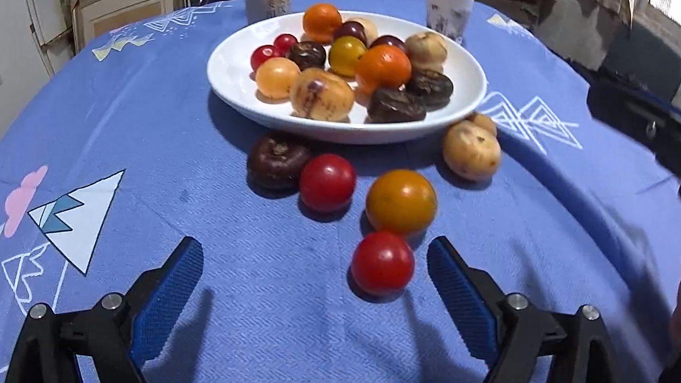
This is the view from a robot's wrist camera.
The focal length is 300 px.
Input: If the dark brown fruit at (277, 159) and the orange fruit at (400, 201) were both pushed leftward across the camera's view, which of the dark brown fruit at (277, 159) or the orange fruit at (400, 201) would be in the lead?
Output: the dark brown fruit
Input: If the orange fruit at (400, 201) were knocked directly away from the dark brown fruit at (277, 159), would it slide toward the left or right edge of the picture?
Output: right
